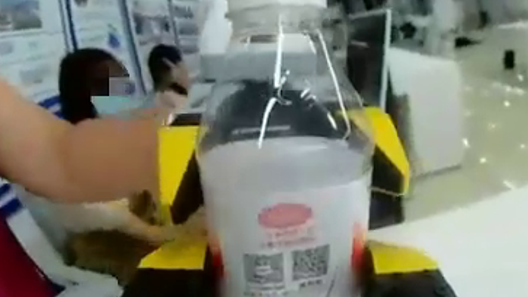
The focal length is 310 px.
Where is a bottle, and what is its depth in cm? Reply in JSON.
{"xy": [285, 143], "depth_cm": 7.4}
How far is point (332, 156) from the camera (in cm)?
7.6
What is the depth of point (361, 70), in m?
0.689
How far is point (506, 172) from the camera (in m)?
1.777
